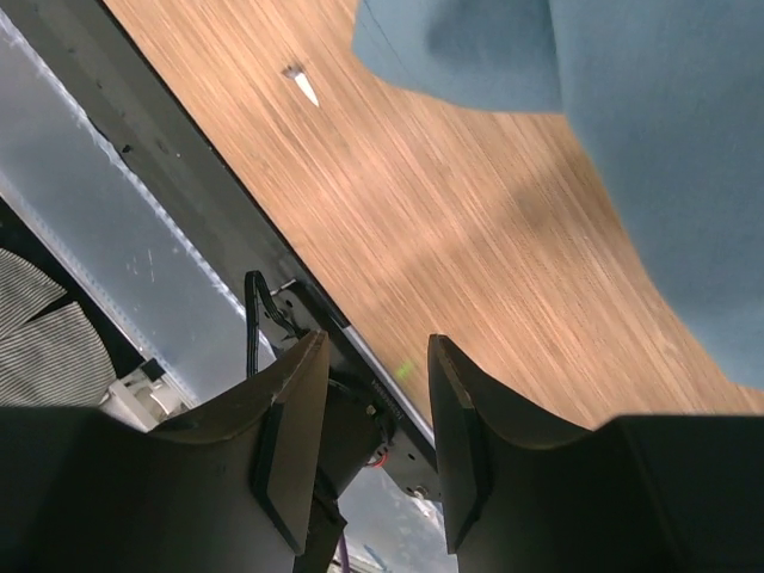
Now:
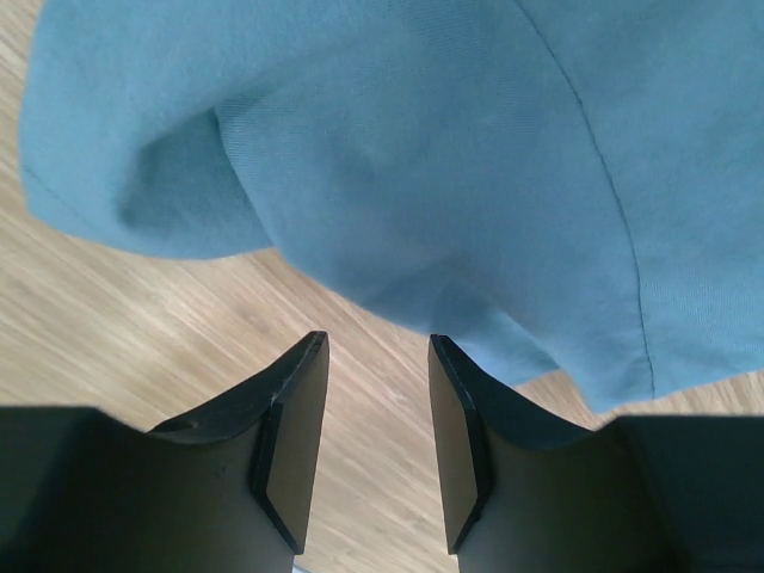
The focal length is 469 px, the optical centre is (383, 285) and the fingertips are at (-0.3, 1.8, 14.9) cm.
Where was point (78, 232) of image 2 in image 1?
[394, 77]
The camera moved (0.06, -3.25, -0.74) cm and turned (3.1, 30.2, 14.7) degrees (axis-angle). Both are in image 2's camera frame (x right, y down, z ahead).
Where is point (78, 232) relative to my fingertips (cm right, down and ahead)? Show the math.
Same point in image 1: (394, 77)
Lens distortion: small
Corrected for the turn = (394, 77) rotated by (-3.1, -30.2, -14.7) degrees = (68, 114)
Shift in y = 114 − 232 = -118 px
Pixels from centre = 114 − 285 = -171 px
Depth = (focal length × move down − pixels from centre × move ahead) ÷ shift = (469 × (-3.25) − (-171) × (-0.74)) ÷ (-118) = (-1524.25 − 126.54) ÷ (-118) = -1650.79 ÷ (-118) = 14.0 cm
Right of the camera = (x − centre x) × depth ÷ focal length = (78 − 383) × 14.0 ÷ 469 = -9.1 cm
Down from the camera = (y − centre y) × depth ÷ focal length = (232 − 285) × 14.0 ÷ 469 = -1.6 cm
Offset = (right, down, depth) − fingertips = (-9.1, -1.6, 14.0) − (-0.3, 1.8, 14.9) = (-8.8, -3.4, -0.9) cm
Between the fingers? no
